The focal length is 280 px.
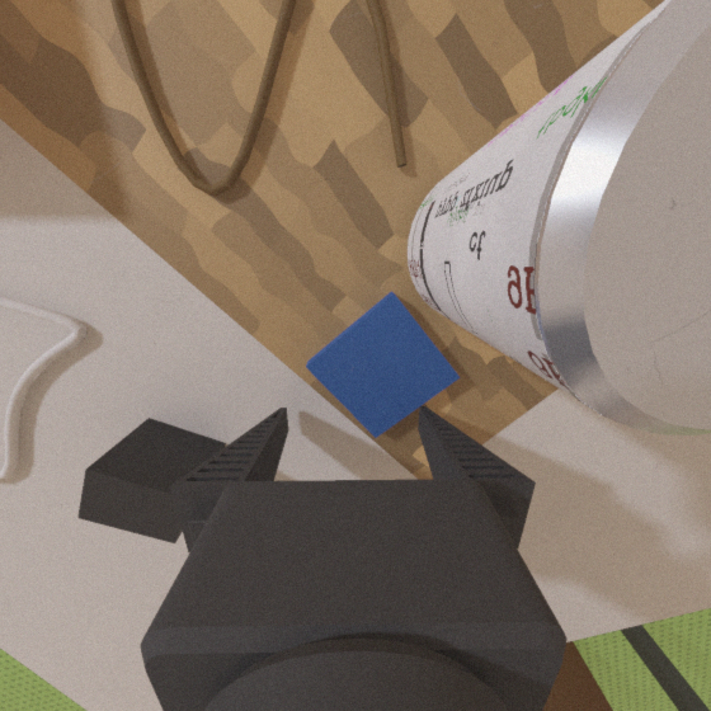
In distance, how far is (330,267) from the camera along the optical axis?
0.144 m

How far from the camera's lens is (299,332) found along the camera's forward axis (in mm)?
155

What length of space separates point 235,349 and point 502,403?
162 mm

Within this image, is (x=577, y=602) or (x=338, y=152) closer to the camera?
(x=338, y=152)

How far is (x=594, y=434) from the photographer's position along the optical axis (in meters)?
0.184

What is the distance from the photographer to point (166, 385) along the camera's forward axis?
0.164 m

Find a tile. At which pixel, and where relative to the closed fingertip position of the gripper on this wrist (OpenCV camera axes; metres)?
(382, 366), offset (0.016, -0.032, -0.014)

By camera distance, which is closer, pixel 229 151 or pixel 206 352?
pixel 229 151

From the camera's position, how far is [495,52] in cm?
11.7

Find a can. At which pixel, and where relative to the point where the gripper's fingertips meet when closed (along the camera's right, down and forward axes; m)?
[593,230], offset (0.034, -0.055, -0.128)

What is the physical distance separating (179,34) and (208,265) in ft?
0.290

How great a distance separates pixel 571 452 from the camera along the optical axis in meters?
0.188

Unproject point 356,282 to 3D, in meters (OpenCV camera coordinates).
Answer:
(0.000, -0.038, 0.147)

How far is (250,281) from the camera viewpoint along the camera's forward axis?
145 mm

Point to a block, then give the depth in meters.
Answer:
(144, 479), 0.136 meters

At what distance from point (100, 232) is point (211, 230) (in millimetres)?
53

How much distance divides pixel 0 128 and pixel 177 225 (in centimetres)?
7.7

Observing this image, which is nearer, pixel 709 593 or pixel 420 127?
pixel 420 127

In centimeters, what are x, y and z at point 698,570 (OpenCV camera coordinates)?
(28.3, 17.7, 23.2)

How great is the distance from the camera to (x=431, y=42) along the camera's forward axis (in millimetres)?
116
